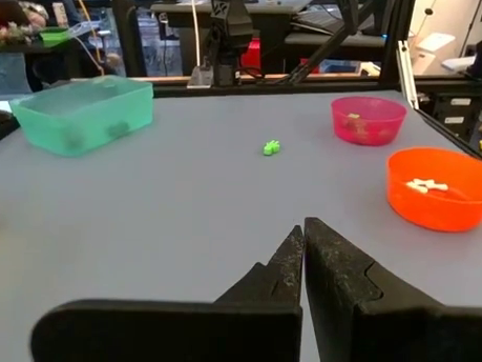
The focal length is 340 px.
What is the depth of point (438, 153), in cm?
41.1
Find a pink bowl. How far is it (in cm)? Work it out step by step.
Location: (375, 123)
Opposite edges: (333, 121), (402, 121)
Size in the image = 402 - 333 = 69 px
Physical size ≈ 10.2 cm
Depth = focal length · physical size / size in the image = 340 · 10.2 / 69 = 50.3 cm
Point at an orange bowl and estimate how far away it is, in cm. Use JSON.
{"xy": [452, 209], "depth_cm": 32.6}
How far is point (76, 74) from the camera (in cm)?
211.6
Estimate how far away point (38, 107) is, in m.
0.535
